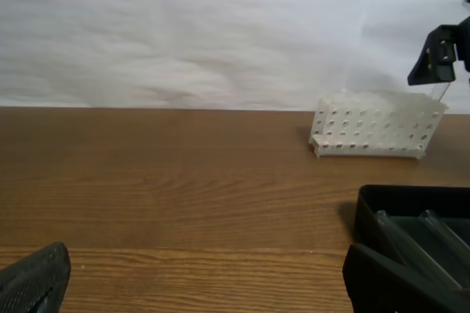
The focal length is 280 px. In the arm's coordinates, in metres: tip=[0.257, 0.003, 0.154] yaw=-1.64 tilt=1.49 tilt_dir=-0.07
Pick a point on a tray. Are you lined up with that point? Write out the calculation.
Tray: at (454, 204)
Where the gripper would land if lowered straight down: below the image
Offset right in the image ≈ 0.286 m
Offset up in the image ≈ 0.210 m
Image right, in the arm's axes = (cos(yaw), sin(yaw)) = (cos(-1.64), sin(-1.64)) = (-0.069, -0.998)
Image up, in the arm's axes = (-sin(yaw), cos(yaw)) = (0.998, -0.069)
Move = offset right × image right + offset up × image up = 0.286 × (-0.069, -0.998) + 0.210 × (0.998, -0.069) = (0.190, -0.300) m
New position = tip + move = (0.257, 0.003) + (0.190, -0.300) = (0.447, -0.297) m
Length of the move = √(0.190² + (-0.300)²) = 0.355 m
Lined up (within 0.02 m)? 0.355 ≥ 0.02, so no
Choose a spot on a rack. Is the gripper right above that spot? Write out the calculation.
Rack: at (376, 126)
Where the gripper would land if lowered straight down: below the image
Offset right in the image ≈ 0.249 m
Offset up in the image ≈ 0.357 m
Image right, in the arm's axes = (cos(yaw), sin(yaw)) = (cos(-1.64), sin(-1.64)) = (-0.069, -0.998)
Image up, in the arm's axes = (-sin(yaw), cos(yaw)) = (0.998, -0.069)
Move = offset right × image right + offset up × image up = 0.249 × (-0.069, -0.998) + 0.357 × (0.998, -0.069) = (0.339, -0.273) m
New position = tip + move = (0.257, 0.003) + (0.339, -0.273) = (0.596, -0.270) m
Length of the move = √(0.339² + (-0.273)²) = 0.435 m
Lined up (within 0.02 m)? 0.435 ≥ 0.02, so no
